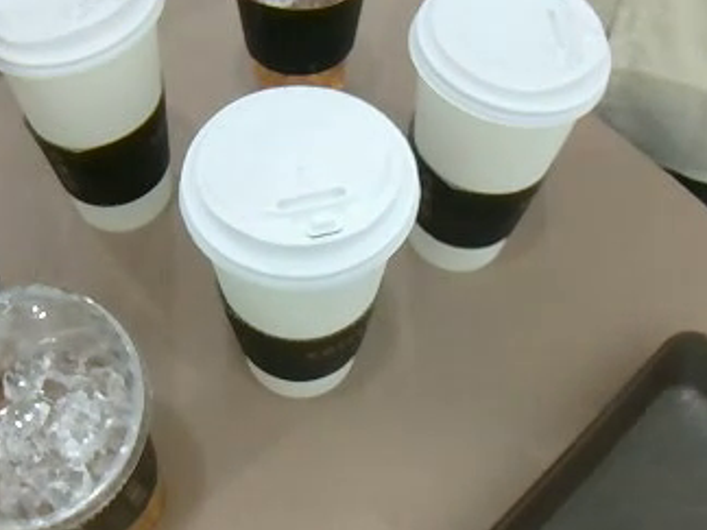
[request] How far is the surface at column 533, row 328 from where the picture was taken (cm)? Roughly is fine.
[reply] 45 centimetres
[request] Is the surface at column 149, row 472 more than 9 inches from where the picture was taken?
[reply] Yes
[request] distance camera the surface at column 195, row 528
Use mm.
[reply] 378 millimetres
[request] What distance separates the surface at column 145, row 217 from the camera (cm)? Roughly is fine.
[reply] 46 centimetres
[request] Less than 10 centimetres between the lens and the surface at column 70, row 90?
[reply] No
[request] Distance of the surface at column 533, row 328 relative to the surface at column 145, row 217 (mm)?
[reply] 237 millimetres
